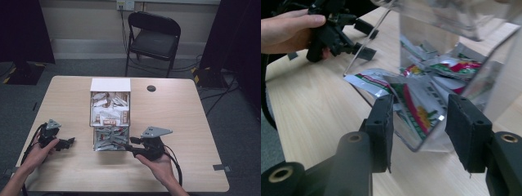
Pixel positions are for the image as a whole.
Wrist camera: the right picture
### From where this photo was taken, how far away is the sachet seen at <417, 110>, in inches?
The sachet seen at <417, 110> sits about 6.3 in away.

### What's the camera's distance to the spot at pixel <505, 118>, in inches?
8.0 in or so.

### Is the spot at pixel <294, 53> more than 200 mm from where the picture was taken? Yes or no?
Yes.

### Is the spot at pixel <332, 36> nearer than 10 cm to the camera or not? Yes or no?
No.

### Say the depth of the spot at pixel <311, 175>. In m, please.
Estimated at 0.065 m.

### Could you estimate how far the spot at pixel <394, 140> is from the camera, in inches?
I'd estimate 8.7 in.

